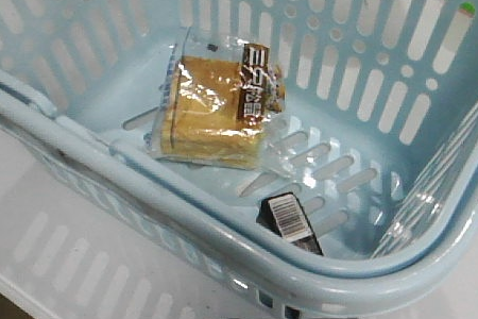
[request] The bread near <220, 98> — how wide is it in reality?
[reply] 8.4 centimetres wide.
[request] Please tell me the depth of the tissue near <290, 220> as seen from the camera.
[reply] The camera is 34.1 centimetres from the tissue near <290, 220>.
[request] Report the depth value at the basket near <431, 271>.
[reply] About 19.6 centimetres.
[request] how far apart the tissue near <290, 220> and the basket near <431, 271>
[reply] ~15.5 centimetres
